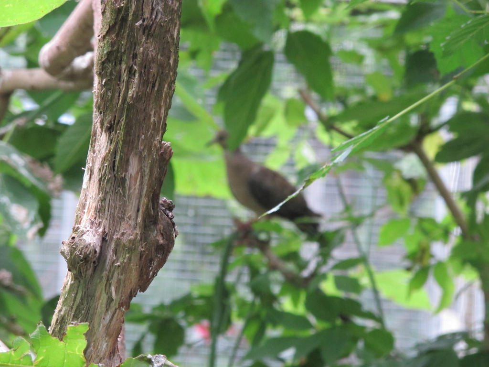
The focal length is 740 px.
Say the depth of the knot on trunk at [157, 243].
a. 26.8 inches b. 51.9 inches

a

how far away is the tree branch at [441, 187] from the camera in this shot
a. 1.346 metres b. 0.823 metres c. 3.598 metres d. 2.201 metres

a

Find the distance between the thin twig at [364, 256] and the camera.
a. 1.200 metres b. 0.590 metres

a

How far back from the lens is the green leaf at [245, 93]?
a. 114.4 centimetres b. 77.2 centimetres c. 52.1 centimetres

a

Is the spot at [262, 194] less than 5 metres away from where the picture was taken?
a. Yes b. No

a

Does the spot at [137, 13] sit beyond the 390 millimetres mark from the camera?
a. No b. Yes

b

